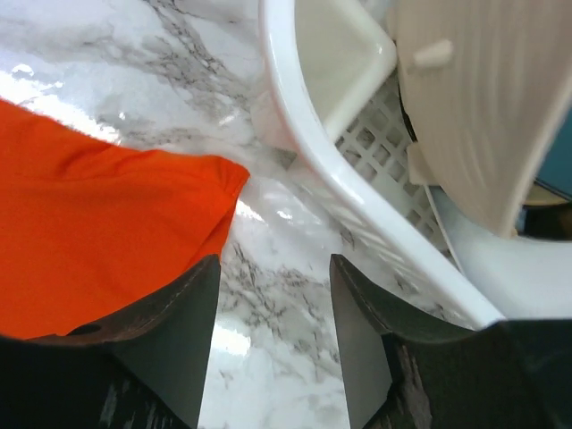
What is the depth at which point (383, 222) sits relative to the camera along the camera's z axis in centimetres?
14.1

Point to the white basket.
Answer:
(304, 161)

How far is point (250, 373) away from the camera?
0.304 metres

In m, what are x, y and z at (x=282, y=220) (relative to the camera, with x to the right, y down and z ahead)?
(-0.005, 0.003, 0.300)

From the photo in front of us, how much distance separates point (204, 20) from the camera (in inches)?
10.44

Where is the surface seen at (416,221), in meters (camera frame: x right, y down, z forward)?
(0.124, 0.005, 0.337)

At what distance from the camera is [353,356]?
0.101 metres

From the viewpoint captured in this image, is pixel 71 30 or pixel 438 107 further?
pixel 71 30

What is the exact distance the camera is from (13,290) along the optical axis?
23.6 centimetres

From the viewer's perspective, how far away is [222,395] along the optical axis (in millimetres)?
298

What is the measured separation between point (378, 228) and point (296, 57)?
0.235 feet

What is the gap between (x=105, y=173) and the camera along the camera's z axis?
0.805 feet

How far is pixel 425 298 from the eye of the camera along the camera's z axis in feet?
1.169

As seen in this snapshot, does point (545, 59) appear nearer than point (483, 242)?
Yes

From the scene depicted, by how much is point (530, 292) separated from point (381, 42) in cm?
24.9

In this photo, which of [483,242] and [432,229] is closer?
[483,242]

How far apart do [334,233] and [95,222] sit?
0.192 meters

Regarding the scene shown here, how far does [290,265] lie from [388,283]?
10.4 centimetres
